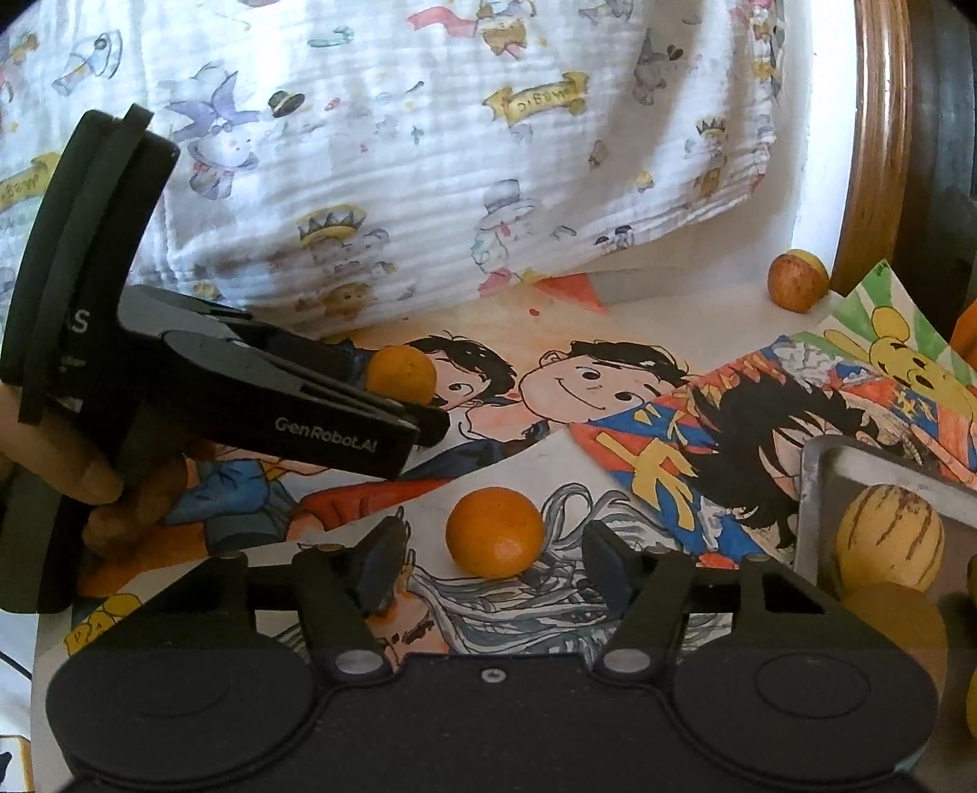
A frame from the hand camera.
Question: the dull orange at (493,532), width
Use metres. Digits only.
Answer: 0.033

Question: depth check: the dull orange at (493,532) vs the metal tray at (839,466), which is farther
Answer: metal tray

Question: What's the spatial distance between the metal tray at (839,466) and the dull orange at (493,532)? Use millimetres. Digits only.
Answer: 191

